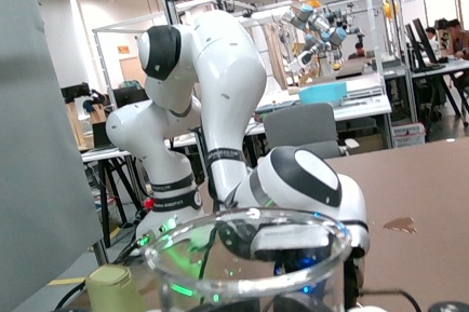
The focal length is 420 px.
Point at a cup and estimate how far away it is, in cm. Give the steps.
Position in the image: (253, 309)
Edge pixels: (161, 297), (343, 297)
Apparent size = 343 - 161 = 182 px
Real size ≈ 4.5 cm
Depth = focal length * real size / apparent size = 420 * 4.5 / 182 = 10.4 cm
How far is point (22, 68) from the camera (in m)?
1.64
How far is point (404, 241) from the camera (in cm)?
92.2
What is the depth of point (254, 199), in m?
0.54
